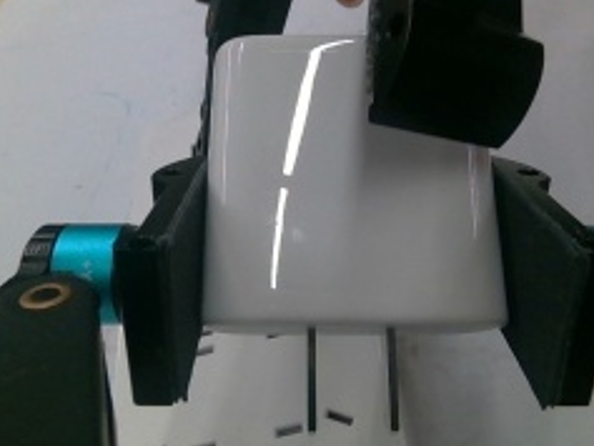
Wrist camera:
Determine the physical width of the white charger block at <352, 231>. Measure in cm. No need to be exact. Say it as you would aloud.
Five centimetres
